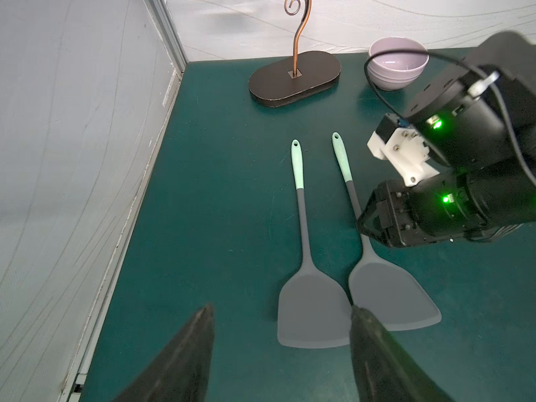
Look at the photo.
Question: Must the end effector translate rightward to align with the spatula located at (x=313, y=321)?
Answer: Yes

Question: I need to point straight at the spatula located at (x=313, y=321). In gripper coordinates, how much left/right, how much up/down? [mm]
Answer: 39 right, 171 down

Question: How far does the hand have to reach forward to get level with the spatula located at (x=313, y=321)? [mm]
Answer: 121

